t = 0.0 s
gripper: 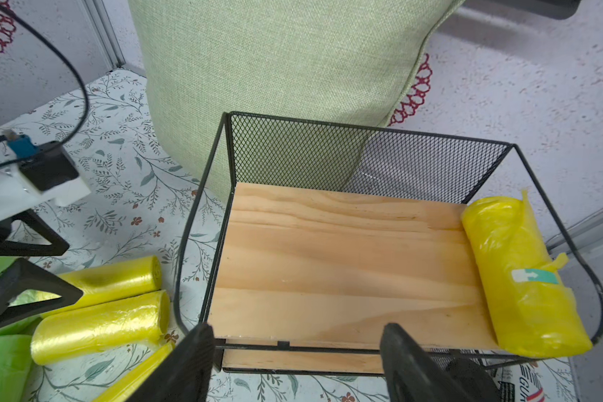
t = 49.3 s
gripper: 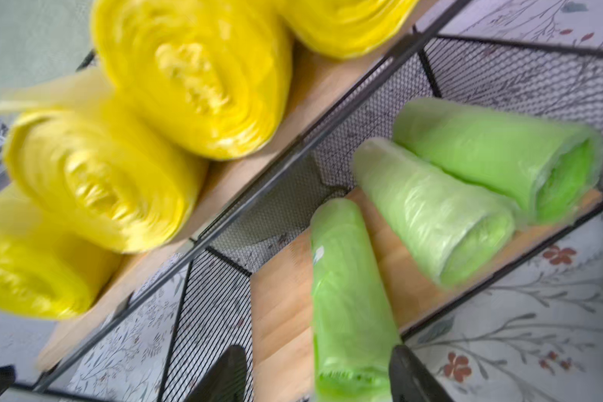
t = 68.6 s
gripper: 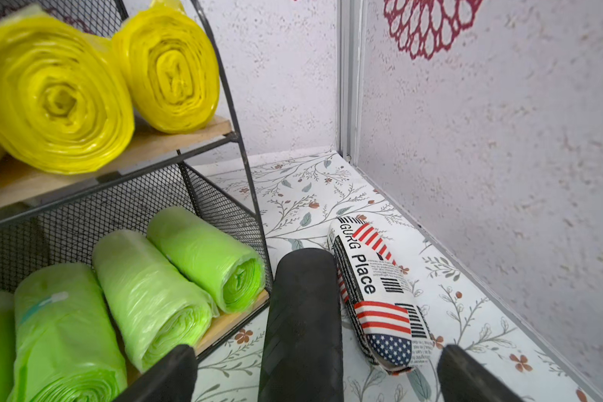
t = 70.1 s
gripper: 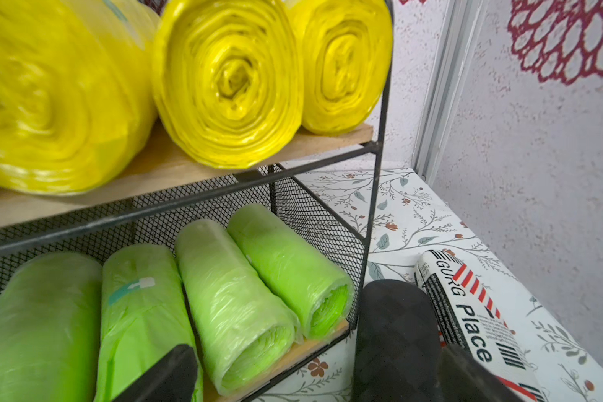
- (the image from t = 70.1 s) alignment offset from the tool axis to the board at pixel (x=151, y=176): Left 5.7 cm / up 5.9 cm
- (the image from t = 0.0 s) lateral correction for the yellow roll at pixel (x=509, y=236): Right
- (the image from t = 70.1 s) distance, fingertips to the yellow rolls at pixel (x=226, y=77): 9.5 cm
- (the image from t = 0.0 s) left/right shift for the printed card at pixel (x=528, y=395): Right 29.1 cm
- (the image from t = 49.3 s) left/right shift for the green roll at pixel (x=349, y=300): Right 2.0 cm
